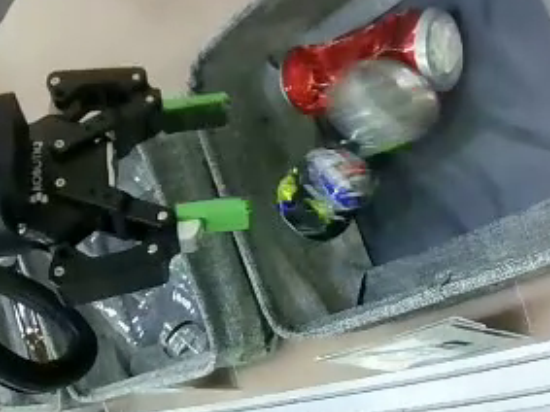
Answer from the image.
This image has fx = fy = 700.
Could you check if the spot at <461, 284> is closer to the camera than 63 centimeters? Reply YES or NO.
YES
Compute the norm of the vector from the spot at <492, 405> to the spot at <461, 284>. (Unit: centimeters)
It's about 30.0 centimeters.
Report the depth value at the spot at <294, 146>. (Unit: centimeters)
Its depth is about 55.5 centimeters.
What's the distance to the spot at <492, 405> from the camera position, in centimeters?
About 61.9 centimeters.
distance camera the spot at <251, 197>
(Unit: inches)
Estimated at 20.9 inches.
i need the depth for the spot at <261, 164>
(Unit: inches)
The camera is 21.6 inches from the spot at <261, 164>.
